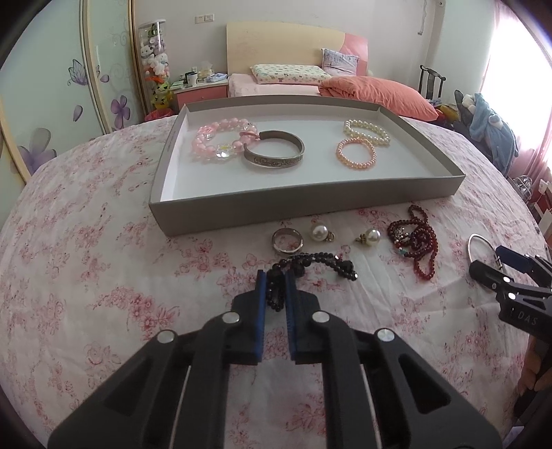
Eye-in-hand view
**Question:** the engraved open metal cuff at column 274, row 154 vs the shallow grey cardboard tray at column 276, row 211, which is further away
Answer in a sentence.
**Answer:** The engraved open metal cuff, it's more distant.

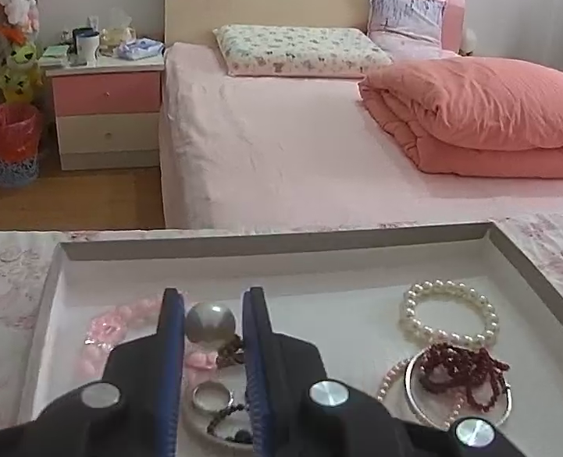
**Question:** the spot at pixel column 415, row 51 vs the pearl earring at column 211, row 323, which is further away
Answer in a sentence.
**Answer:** The spot at pixel column 415, row 51, it's more distant.

